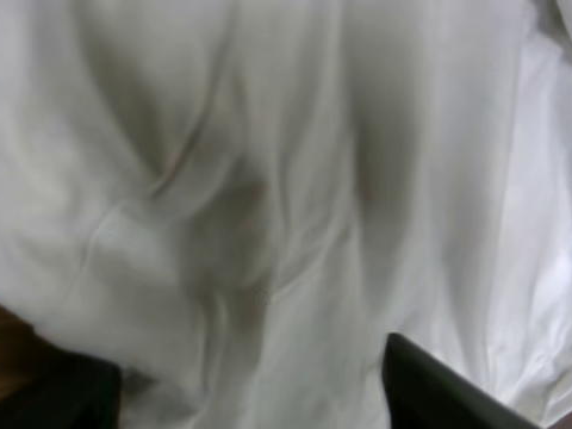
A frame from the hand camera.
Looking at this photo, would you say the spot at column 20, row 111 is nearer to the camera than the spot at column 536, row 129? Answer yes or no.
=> Yes
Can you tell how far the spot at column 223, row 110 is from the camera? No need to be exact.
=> 4 inches
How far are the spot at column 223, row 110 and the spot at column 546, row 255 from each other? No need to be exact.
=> 9 inches
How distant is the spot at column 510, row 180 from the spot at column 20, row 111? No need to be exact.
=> 7 inches
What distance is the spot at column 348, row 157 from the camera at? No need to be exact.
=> 5 inches
